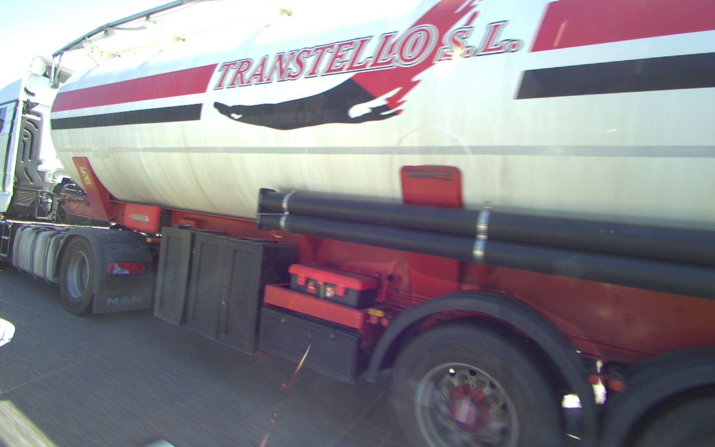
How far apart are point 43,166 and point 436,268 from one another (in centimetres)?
665

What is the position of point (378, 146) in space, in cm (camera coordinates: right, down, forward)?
(14, -59, 259)

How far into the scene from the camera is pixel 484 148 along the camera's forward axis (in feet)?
7.10

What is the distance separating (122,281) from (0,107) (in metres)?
5.10

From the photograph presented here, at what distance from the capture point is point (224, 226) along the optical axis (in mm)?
4138

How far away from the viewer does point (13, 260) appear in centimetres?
584

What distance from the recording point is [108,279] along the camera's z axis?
14.4 feet

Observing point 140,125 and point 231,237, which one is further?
point 140,125

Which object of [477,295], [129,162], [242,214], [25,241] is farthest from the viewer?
[25,241]

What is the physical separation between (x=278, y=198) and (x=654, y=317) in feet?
9.50

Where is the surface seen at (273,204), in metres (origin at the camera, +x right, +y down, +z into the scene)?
(-0.82, -0.27, 3.51)

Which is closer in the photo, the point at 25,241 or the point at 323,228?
the point at 323,228

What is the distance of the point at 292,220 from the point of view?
3590mm

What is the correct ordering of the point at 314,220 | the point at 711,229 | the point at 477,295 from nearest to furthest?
the point at 711,229, the point at 477,295, the point at 314,220

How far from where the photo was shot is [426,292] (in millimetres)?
2599

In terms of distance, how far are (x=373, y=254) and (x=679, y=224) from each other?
199 centimetres

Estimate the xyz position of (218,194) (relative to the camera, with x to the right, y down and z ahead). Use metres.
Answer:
(-1.49, -0.40, 3.89)

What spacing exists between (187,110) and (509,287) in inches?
131

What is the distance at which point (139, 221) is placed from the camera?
16.1 ft

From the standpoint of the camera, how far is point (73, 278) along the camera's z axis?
4.80 m

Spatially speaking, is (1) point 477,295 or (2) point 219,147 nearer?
(1) point 477,295

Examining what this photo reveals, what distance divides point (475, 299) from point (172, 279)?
3.25m

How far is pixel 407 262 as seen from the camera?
9.76 ft
